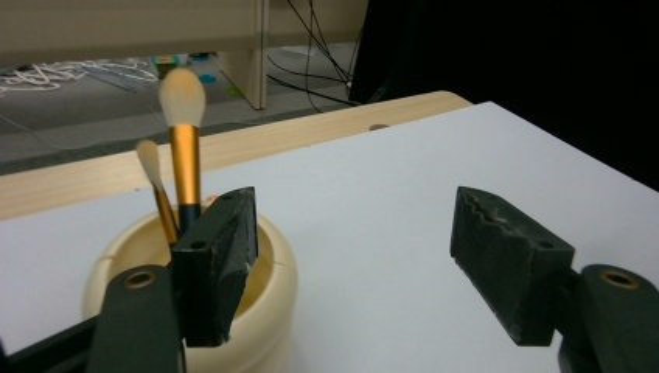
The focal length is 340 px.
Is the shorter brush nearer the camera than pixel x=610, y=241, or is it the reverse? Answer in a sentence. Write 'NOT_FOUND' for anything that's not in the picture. The shorter brush is in front.
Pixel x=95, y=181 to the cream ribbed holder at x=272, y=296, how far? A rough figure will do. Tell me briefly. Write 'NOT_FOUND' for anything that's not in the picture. Straight line: 311mm.
